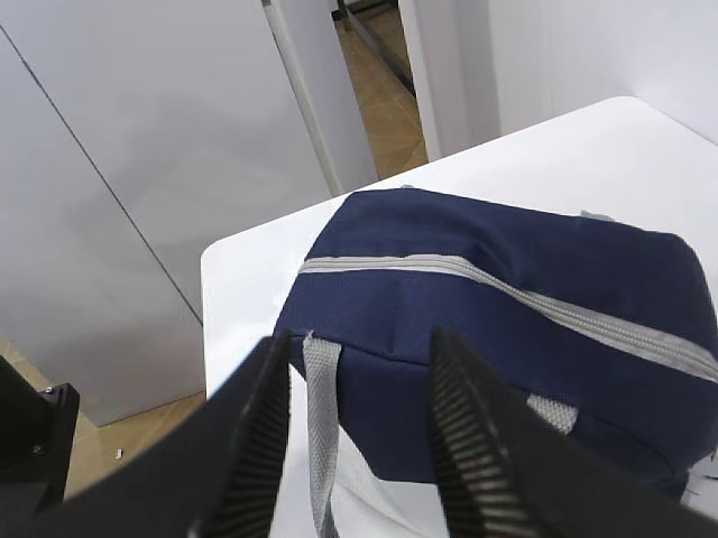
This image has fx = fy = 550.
- range to the lunch bag at [505, 291] (cm): 26.7
- the lunch bag at [505, 291] horizontal offset from tool tip (cm; use signs: + is right): 7.5
